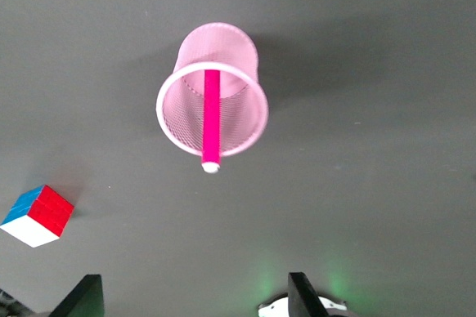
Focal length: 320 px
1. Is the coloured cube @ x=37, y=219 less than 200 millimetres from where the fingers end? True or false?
False.
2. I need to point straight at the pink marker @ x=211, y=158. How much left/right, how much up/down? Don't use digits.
Right by six millimetres / up by sixty-six millimetres.
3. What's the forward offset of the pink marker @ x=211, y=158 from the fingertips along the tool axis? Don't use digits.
One hundred seven millimetres.
